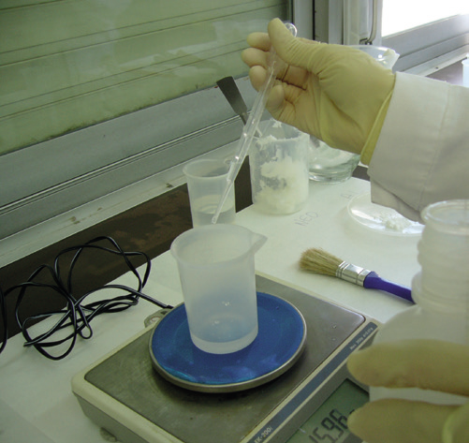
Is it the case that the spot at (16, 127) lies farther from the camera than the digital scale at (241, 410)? yes
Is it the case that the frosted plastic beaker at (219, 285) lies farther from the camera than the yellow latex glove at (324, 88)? no
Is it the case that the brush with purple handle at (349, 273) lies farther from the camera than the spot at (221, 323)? yes
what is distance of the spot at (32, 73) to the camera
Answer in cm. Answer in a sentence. The range from the camera to the spot at (32, 73) is 70.3 cm.
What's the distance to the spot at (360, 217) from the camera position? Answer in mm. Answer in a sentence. The camera is separated from the spot at (360, 217) by 721 mm.
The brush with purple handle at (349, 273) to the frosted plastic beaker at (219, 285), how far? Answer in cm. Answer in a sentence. The 3D distance between the brush with purple handle at (349, 273) and the frosted plastic beaker at (219, 285) comes to 16.7 cm.
